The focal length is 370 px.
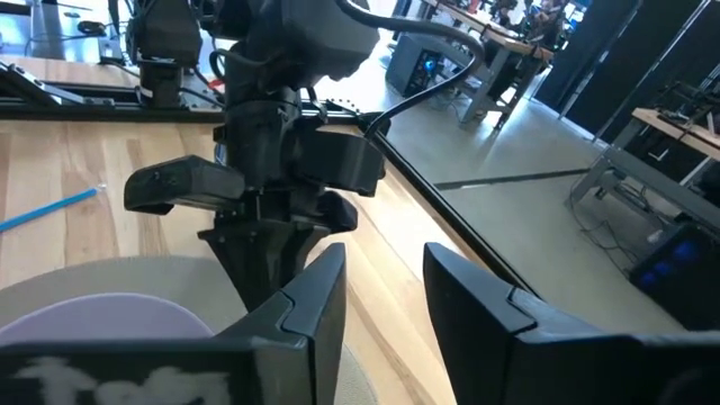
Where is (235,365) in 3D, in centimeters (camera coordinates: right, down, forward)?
(-1.1, 1.5, 3.4)

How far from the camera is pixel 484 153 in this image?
3088 millimetres

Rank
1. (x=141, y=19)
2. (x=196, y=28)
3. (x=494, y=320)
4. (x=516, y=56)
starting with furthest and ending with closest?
(x=516, y=56) > (x=196, y=28) > (x=141, y=19) > (x=494, y=320)

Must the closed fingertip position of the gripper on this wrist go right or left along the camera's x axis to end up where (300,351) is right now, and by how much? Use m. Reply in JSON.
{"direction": "left", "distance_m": 0.018}

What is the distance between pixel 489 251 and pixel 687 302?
2.51 metres

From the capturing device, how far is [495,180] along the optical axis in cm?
278.4

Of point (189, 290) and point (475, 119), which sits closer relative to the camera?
point (189, 290)

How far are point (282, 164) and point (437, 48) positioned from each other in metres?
3.46

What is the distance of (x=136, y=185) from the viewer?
178mm

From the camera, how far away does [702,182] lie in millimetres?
2400

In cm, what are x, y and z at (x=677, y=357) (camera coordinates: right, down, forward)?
(3.1, 1.5, 3.5)

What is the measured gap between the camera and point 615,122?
388.2 centimetres

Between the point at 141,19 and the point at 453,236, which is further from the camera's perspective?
the point at 453,236

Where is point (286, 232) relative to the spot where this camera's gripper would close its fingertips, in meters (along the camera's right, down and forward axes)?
(-0.056, 0.002, 0.123)

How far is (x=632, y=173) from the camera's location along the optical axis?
99.66 inches

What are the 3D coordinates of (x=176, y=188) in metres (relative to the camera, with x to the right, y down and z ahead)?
(-0.083, -0.005, 0.168)

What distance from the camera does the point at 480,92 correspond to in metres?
3.18

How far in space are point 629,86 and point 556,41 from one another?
125.9 centimetres

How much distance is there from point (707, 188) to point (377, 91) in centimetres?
248.8

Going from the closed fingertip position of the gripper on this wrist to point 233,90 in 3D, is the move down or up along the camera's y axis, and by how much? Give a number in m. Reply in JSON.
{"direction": "up", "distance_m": 0.092}

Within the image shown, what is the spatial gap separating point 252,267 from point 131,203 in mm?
80

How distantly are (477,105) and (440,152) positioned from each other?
77.4 cm

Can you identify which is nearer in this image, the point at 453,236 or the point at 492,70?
the point at 453,236

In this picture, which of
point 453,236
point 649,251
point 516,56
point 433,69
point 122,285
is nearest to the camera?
point 122,285

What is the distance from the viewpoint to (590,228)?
271.4 centimetres

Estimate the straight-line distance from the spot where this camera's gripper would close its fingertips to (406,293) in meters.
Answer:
0.36

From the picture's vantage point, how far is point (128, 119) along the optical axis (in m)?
0.52
